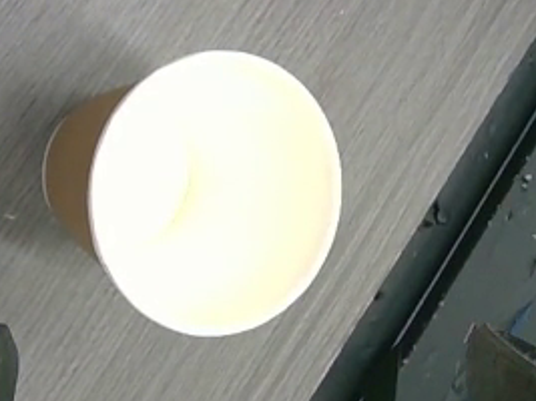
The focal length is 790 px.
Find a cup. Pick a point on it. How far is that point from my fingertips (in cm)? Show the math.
Where the fingertips would meet: at (239, 341), depth ≈ 14.9 cm
Cup: at (195, 175), depth ≈ 33.4 cm
Ahead = object depth - fingertip depth = 33.4 - 14.9 = 18.5 cm
Right of the fingertips ≈ -2.2 cm
Down from the fingertips ≈ -4.8 cm
Total distance = √(ahead² + right² + down²) = √(18.5² + (-2.2)² + (-4.8)²) = 19.2 cm
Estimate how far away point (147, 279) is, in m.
0.24
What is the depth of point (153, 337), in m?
0.34
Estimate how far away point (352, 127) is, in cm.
37.8
